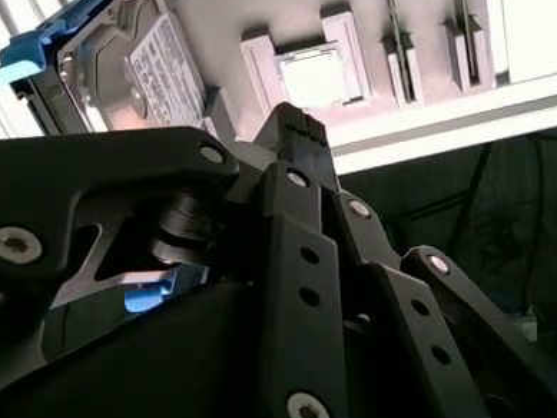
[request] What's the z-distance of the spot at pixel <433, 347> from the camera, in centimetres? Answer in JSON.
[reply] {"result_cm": 9}
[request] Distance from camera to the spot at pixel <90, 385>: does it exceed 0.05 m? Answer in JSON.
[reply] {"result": true}
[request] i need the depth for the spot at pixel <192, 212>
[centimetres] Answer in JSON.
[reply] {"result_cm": 11}
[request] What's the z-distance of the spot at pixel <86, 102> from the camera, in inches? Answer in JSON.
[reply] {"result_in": 8}
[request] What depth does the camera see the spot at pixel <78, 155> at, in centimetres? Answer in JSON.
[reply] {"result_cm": 9}
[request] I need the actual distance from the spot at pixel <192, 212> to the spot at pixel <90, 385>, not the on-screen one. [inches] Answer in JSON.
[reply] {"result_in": 2}
